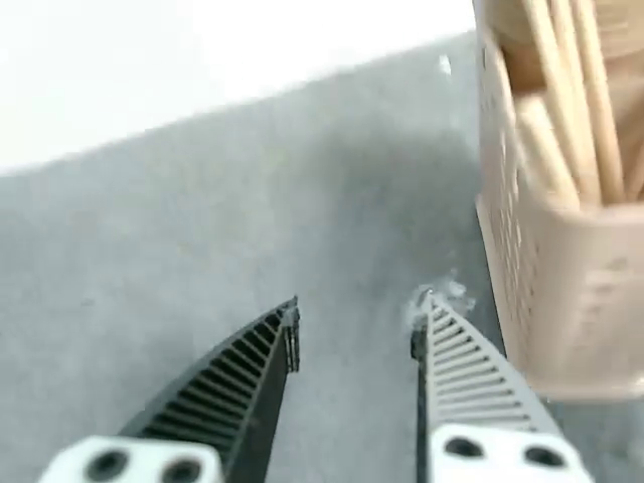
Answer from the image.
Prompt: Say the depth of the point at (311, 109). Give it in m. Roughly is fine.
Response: Roughly 0.43 m

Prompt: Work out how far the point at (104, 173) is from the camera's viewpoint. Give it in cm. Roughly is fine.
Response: Roughly 47 cm

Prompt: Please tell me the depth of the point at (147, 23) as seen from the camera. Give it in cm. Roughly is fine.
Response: Roughly 40 cm

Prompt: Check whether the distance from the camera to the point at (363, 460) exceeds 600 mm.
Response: No

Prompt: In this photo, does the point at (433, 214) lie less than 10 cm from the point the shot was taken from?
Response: No

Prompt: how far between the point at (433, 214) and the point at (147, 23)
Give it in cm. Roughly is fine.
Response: Roughly 30 cm

